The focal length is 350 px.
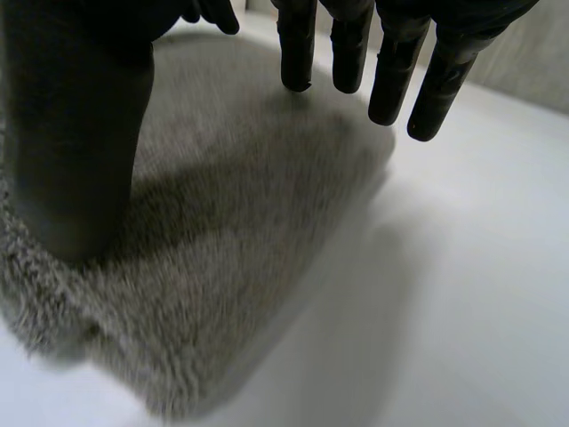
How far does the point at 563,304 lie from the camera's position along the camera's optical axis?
25.1cm

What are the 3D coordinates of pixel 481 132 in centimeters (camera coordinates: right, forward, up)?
(24.4, 42.4, 9.6)

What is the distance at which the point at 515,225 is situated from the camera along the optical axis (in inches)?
11.99

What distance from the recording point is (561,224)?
31.2cm

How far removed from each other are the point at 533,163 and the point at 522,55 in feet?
0.800

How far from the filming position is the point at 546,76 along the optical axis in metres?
0.510

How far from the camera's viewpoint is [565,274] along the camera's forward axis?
0.271 meters

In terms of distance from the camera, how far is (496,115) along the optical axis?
18.61 inches

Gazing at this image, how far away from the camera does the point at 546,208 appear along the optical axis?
0.324 meters

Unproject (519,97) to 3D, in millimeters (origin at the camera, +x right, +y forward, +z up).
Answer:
(372, 541, 177)

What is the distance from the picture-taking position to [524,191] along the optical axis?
340mm

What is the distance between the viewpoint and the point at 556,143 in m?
0.426

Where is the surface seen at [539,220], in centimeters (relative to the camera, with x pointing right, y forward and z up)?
(23.2, 31.2, -0.9)

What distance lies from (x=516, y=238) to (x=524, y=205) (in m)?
0.051
